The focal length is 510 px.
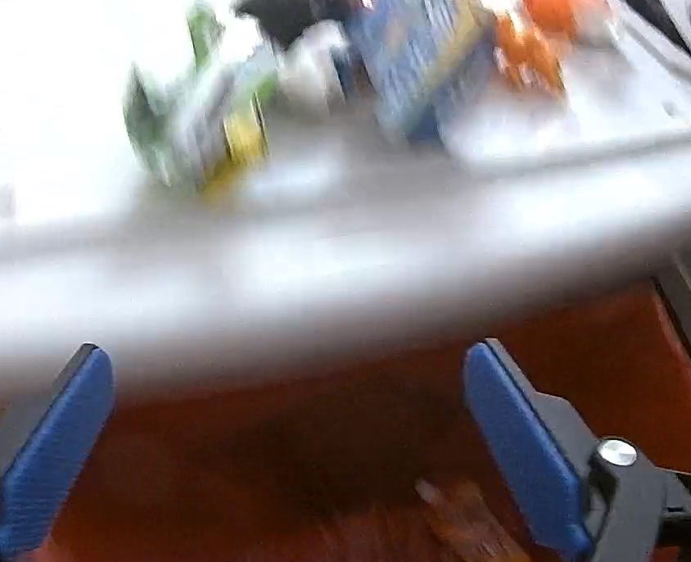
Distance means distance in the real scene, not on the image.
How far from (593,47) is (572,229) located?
0.745 feet

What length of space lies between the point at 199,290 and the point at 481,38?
0.570 ft

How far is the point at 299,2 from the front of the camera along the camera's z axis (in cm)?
26.1

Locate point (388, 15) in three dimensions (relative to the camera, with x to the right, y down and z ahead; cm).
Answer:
(2.3, -12.6, 21.8)

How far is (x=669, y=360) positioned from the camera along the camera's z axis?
260 millimetres

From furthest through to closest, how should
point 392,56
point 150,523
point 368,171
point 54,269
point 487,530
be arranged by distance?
point 487,530 > point 150,523 > point 368,171 > point 392,56 > point 54,269

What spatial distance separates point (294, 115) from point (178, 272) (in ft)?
0.376

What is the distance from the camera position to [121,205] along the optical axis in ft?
0.720

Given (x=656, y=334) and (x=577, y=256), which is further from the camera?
(x=656, y=334)

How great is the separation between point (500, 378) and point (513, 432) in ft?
0.041

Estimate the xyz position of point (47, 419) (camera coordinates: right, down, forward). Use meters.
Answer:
(-0.052, 0.026, 0.076)

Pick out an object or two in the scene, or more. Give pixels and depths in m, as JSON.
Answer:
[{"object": "carton", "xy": [424, 60], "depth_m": 0.217}, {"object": "lid", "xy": [289, 244], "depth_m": 0.216}, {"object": "orange-lined bin", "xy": [256, 547], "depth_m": 0.422}]

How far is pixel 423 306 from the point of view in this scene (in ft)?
0.688

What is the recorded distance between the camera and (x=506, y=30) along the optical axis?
11.27 inches

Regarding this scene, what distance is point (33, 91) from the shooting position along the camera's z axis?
0.860ft

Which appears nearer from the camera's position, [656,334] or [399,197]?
[399,197]

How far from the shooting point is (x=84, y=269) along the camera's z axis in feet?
0.650

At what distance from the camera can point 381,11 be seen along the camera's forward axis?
8.67 inches
